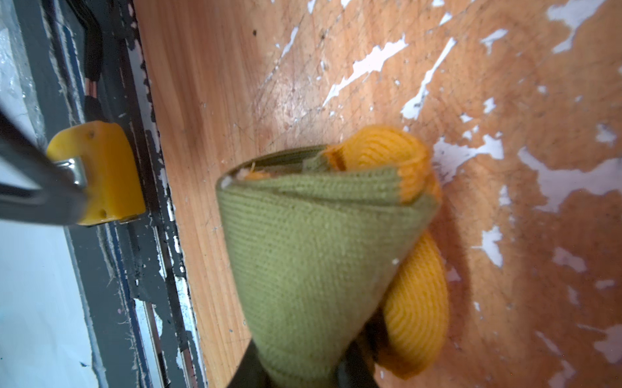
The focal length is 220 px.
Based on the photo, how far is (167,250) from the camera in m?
0.149

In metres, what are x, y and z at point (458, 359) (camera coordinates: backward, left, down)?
(-0.098, -0.062, 0.066)

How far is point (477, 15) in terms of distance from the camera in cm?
7.8

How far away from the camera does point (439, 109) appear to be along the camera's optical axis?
8.6cm

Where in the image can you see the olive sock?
(311, 253)

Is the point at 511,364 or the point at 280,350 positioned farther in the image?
the point at 511,364

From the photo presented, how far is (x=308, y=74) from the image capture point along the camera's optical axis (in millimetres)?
98

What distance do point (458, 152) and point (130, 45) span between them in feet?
0.614

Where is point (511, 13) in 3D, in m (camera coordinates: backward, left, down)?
(-0.076, -0.067, -0.057)

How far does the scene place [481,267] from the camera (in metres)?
0.090

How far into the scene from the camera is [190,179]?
12.7cm

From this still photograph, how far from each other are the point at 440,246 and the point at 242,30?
0.128 m

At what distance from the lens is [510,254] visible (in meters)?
0.087

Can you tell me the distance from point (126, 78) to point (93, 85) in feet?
0.082

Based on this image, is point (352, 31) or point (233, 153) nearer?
point (352, 31)

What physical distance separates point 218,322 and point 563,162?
176mm

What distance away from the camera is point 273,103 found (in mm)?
105

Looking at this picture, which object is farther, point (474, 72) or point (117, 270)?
point (117, 270)
